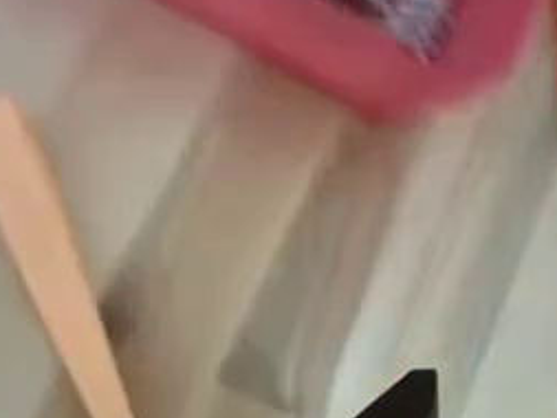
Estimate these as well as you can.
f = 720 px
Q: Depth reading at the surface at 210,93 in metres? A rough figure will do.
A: ~0.27 meters.
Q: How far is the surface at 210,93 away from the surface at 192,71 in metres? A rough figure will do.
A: ~0.01 meters.
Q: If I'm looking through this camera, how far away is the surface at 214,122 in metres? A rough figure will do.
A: ~0.26 meters.
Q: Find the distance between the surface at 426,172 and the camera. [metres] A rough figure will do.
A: ~0.27 meters.
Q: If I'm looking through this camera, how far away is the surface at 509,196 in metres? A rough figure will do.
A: ~0.28 meters.
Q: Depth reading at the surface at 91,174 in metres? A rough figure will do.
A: ~0.25 meters.
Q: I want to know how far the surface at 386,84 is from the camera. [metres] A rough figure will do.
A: ~0.25 meters.
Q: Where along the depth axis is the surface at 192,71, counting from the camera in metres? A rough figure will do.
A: ~0.27 meters.
